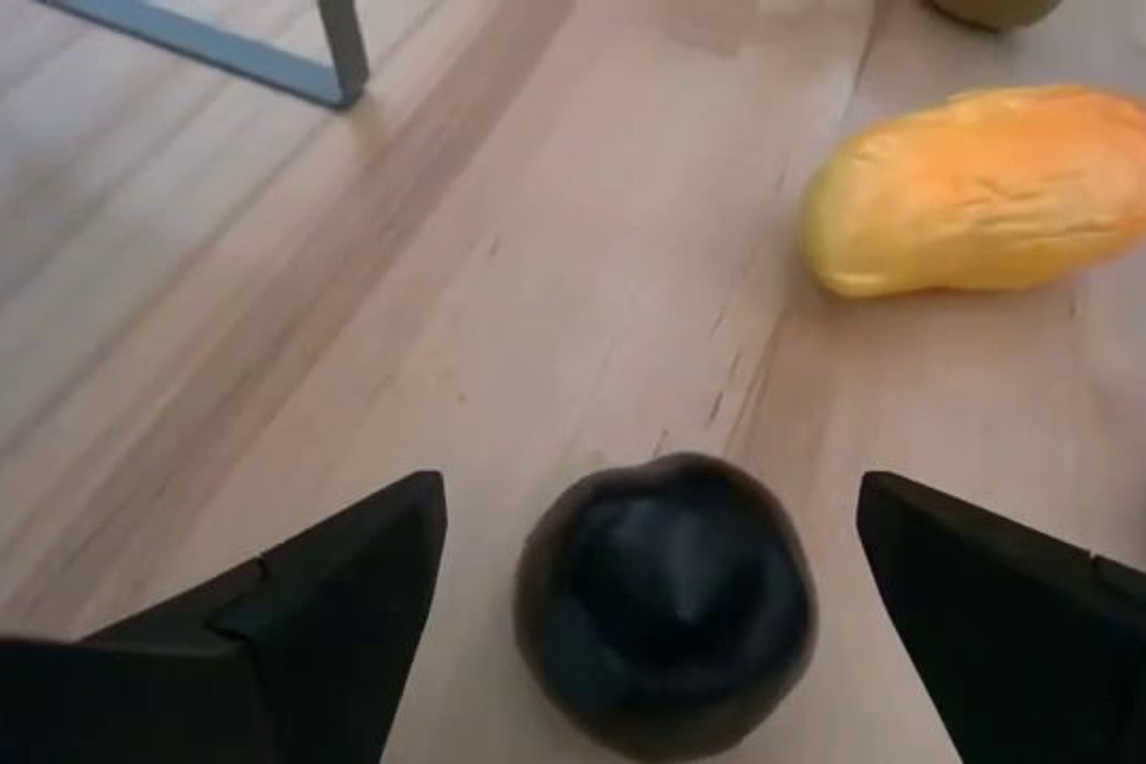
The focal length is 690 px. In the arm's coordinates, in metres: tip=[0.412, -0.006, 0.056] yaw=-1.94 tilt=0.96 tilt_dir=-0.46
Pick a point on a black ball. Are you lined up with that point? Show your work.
Black ball: pixel (667, 603)
Going straight down, the gripper lands at: (644, 541)
Offset right in the image ≈ 0.003 m
Offset up in the image ≈ -0.011 m
Image right, in the arm's axes = (cos(yaw), sin(yaw)) = (cos(-1.94), sin(-1.94)) = (-0.361, -0.933)
Image up, in the arm's axes = (-sin(yaw), cos(yaw)) = (0.933, -0.361)
Move = offset right × image right + offset up × image up = 0.003 × (-0.361, -0.933) + (-0.011) × (0.933, -0.361) = (-0.011, 0.001) m
New position = tip + move = (0.412, -0.006) + (-0.011, 0.001) = (0.401, -0.005) m
Length of the move = √((-0.011)² + 0.001²) = 0.011 m
Lined up (within 0.02 m)? 0.011 < 0.02, so yes
